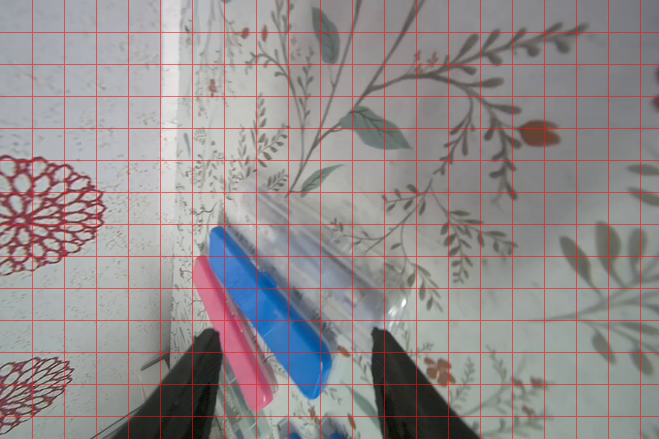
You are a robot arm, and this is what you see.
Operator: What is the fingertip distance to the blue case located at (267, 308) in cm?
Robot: 11.8 cm
